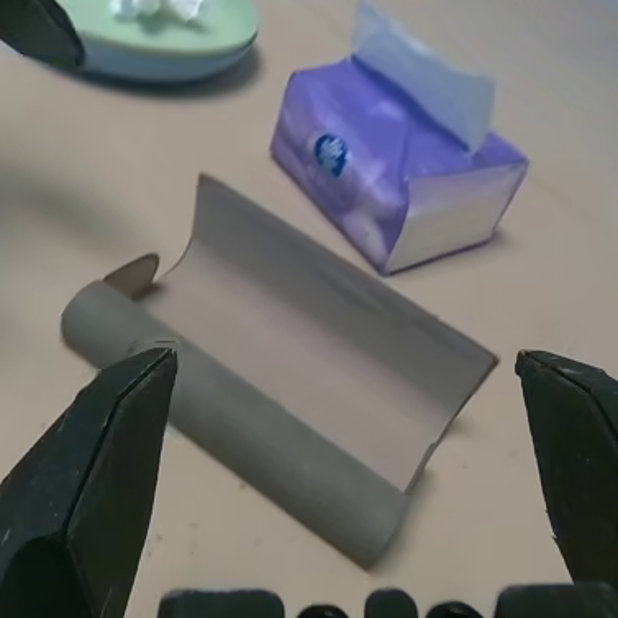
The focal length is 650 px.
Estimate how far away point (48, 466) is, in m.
0.085
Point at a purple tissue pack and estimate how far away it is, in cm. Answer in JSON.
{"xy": [386, 136], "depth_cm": 34.5}
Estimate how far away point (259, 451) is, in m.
0.236
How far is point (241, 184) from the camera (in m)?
0.378
